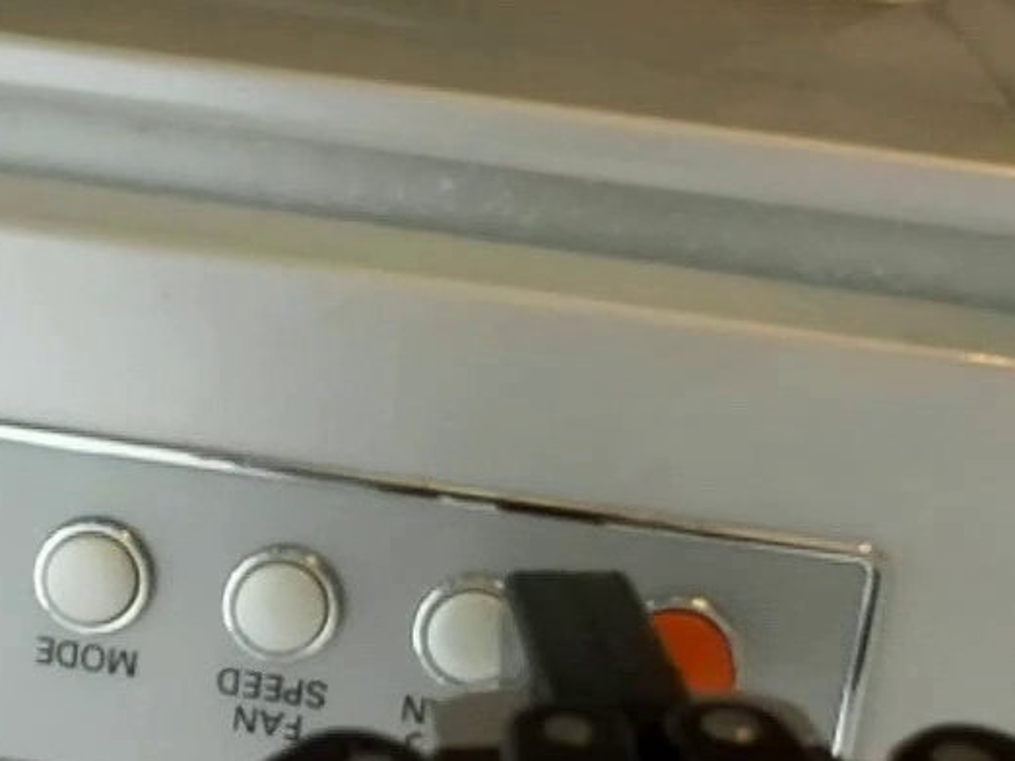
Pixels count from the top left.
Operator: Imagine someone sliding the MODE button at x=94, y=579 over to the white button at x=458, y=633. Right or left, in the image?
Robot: right
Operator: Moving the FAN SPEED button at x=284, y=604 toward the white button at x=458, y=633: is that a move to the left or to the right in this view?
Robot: right
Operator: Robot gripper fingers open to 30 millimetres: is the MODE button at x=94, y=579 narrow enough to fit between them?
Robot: yes
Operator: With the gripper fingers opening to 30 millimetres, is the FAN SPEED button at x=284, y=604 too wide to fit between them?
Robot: no
